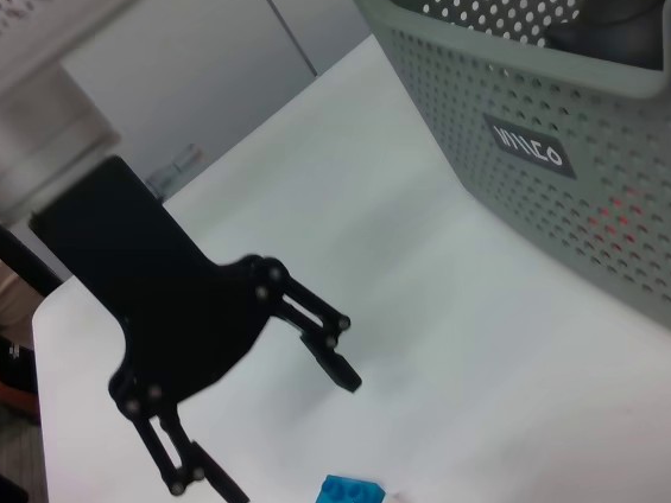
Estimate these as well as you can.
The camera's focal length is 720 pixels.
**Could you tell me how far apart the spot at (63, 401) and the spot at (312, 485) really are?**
Just about 27.8 centimeters.

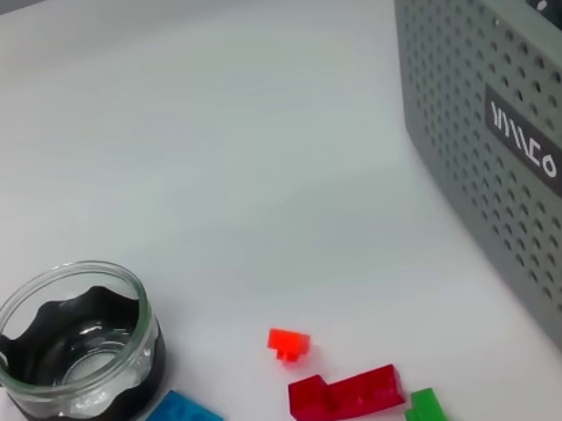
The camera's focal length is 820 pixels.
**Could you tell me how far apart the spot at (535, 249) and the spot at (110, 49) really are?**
Just about 38.5 centimeters.

